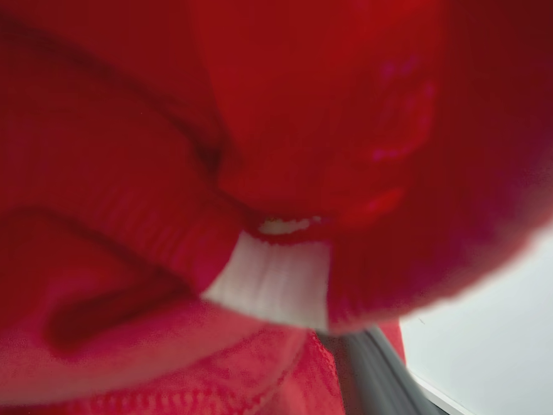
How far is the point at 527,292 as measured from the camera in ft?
1.605

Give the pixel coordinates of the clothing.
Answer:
(161, 174)

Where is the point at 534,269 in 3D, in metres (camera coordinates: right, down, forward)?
(0.387, 0.093, 0.476)

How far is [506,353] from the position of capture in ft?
1.723

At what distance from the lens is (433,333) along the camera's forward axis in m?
0.609

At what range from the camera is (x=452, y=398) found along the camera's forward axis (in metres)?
0.606

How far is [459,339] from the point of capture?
0.577m

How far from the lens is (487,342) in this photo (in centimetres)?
54.3

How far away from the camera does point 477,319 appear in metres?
0.548

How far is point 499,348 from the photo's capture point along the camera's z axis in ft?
1.743

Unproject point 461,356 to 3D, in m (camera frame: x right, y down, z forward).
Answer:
(0.351, 0.283, 0.580)
